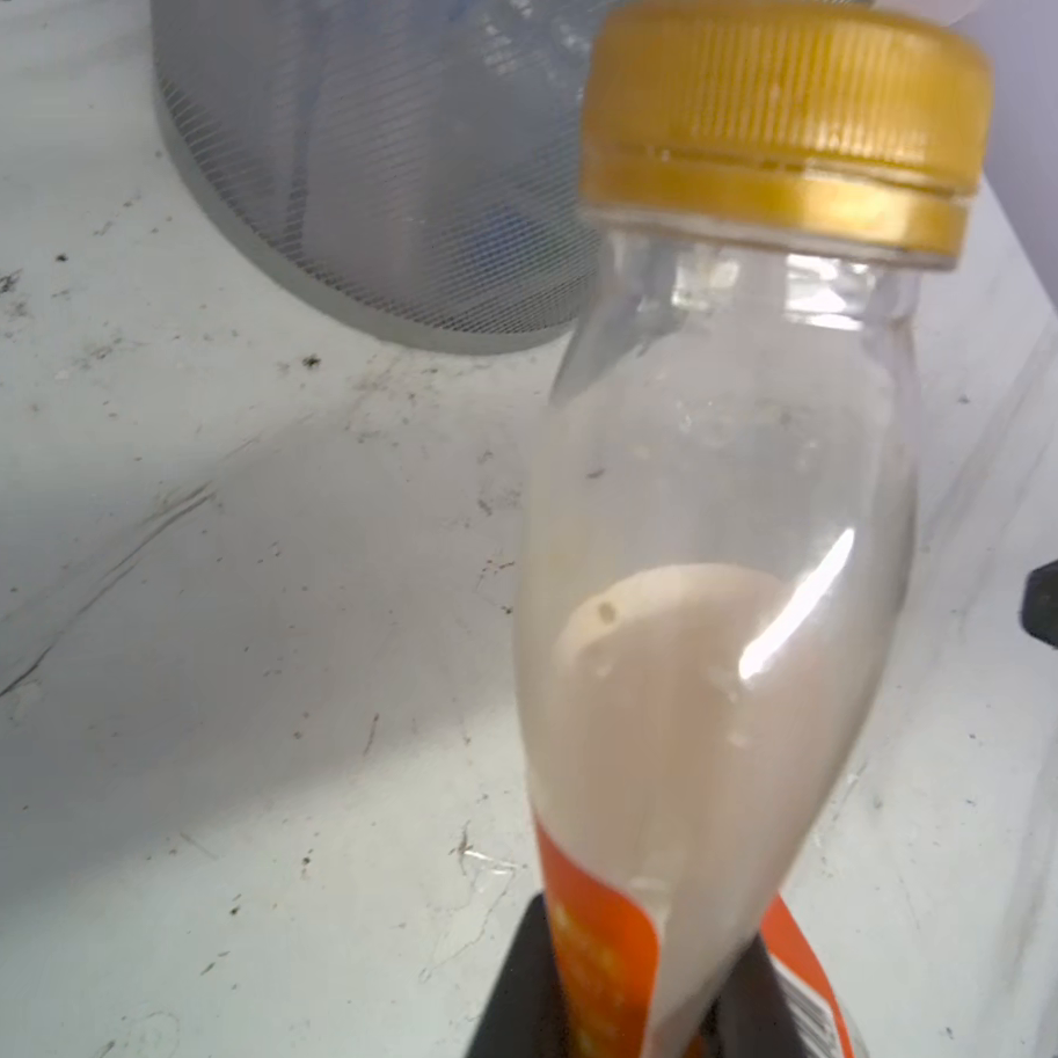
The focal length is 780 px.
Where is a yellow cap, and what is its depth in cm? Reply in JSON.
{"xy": [773, 114], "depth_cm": 6.3}
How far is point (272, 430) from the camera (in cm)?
28.3
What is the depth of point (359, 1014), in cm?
23.1
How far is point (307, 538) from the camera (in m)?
0.275
